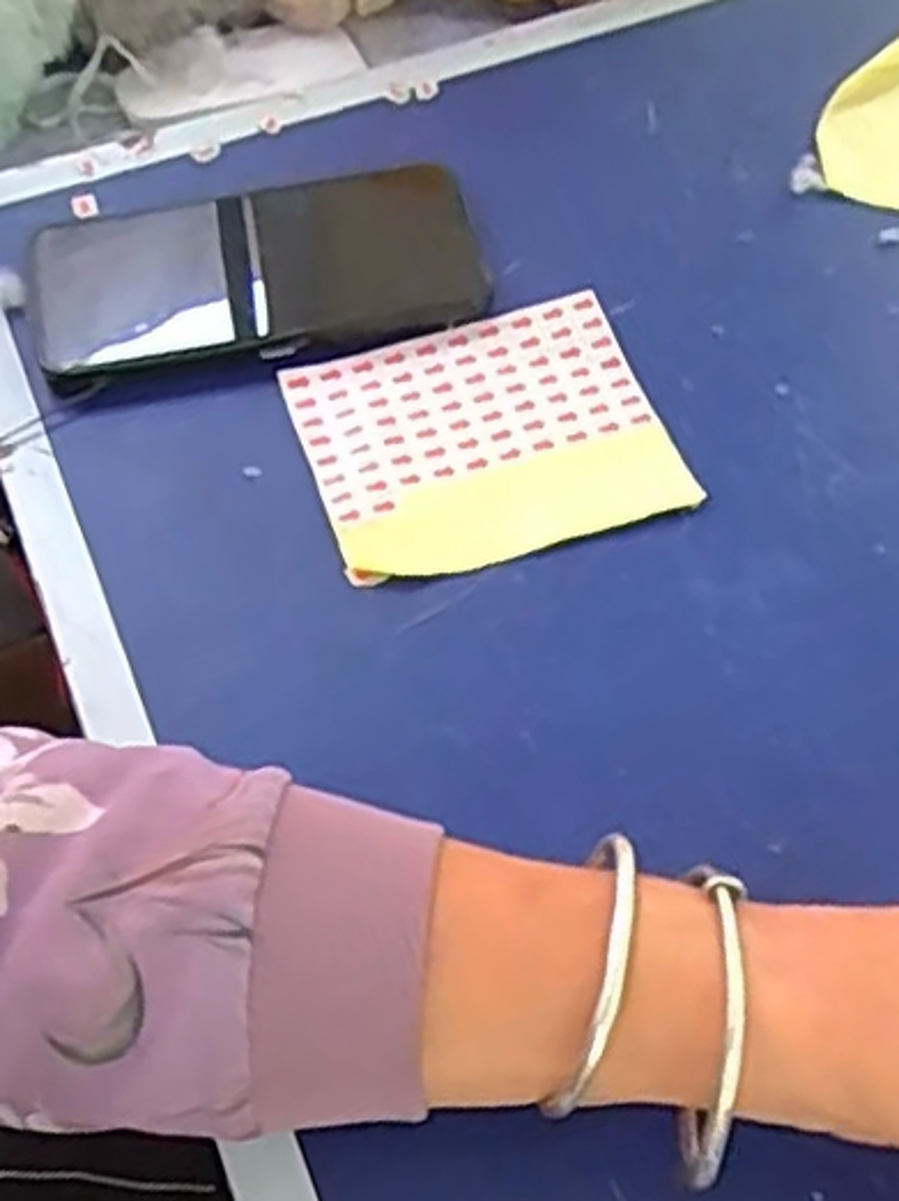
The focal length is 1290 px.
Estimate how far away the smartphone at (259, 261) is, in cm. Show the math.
Opposite edges: (25, 313), (478, 237)
Real size parallel to the image plane ≈ 17.5 cm
Apparent size = sqrt((478 - 25)^2 + (313 - 237)^2) = 459 px
Depth = focal length * real size / apparent size = 1290 * 17.5 / 459 = 49.2 cm
